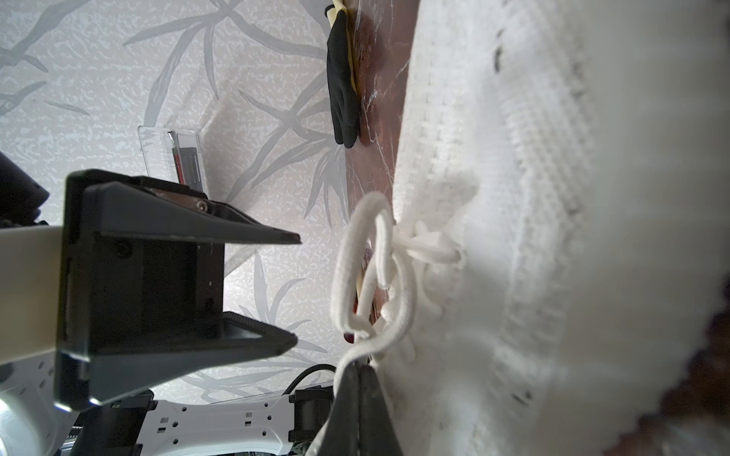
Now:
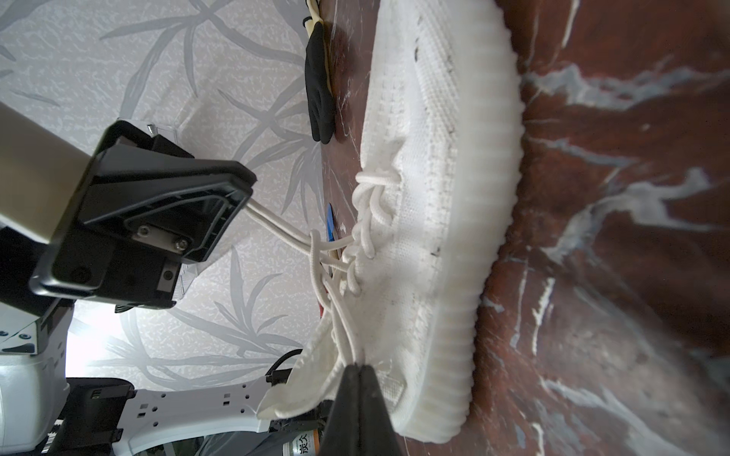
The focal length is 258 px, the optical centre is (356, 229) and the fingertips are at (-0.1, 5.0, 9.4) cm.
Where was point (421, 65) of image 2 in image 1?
[508, 79]
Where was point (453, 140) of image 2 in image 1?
[577, 225]
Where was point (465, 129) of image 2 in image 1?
[606, 209]
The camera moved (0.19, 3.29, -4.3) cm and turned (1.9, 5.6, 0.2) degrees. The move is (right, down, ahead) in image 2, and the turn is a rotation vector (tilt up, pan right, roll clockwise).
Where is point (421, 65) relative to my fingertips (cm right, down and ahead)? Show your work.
In image 1: (508, 79)
Lens distortion: small
Corrected for the turn = (508, 79) rotated by (-1.9, -5.6, -0.2) degrees = (473, 97)
Parallax in x = 473 - 421 = 52 px
Pixels from centre = 473 - 356 = 117 px
Depth = (focal length * move right - pixels from centre * move ahead) / parallax = (258 * 0.19 - 117 * (-4.3)) / 52 = (49.02 - (-503.1)) / 52 = 552.12 / 52 = 10.6 cm
Right of the camera: about 2.7 cm
Down from the camera: about -6.4 cm
From the fingertips = (right, down, depth) - fingertips = (2.7, -6.4, 10.6) - (-0.1, 5.0, 9.4) = (2.8, -11.4, 1.2) cm
Between the fingers? no
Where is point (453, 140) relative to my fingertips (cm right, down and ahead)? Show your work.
In image 1: (577, 225)
Lens distortion: small
Corrected for the turn = (577, 225) rotated by (-1.9, -5.6, -0.2) degrees = (537, 233)
Parallax in y = 233 - 140 = 93 px
Pixels from centre = 233 - 229 = 4 px
Depth = (focal length * move down - pixels from centre * move ahead) / parallax = (258 * 3.29 - 4 * (-4.3)) / 93 = (848.82 - (-17.2)) / 93 = 866.02 / 93 = 9.3 cm
Right of the camera: about 3.5 cm
Down from the camera: about -3.0 cm
From the fingertips = (right, down, depth) - fingertips = (3.5, -3.0, 9.3) - (-0.1, 5.0, 9.4) = (3.6, -8.0, -0.1) cm
Between the fingers? no
